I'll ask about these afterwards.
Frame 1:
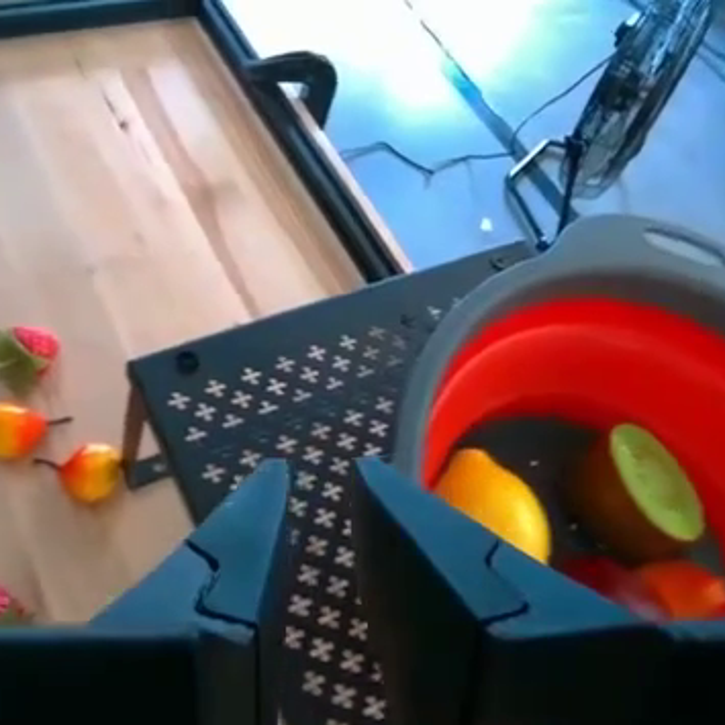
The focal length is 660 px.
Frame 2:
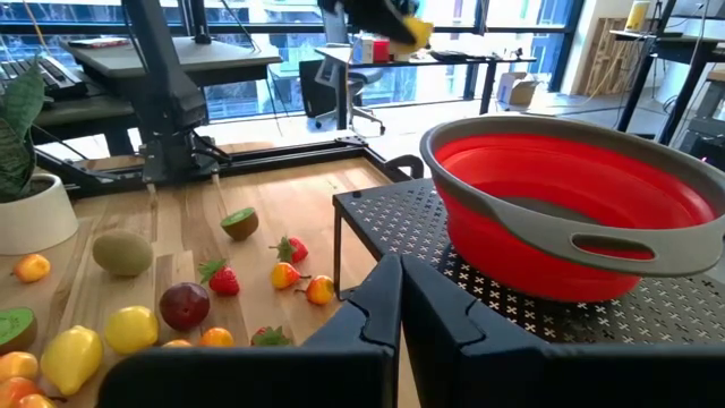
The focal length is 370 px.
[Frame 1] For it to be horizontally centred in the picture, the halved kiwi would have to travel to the left.
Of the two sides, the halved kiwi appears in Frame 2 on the left.
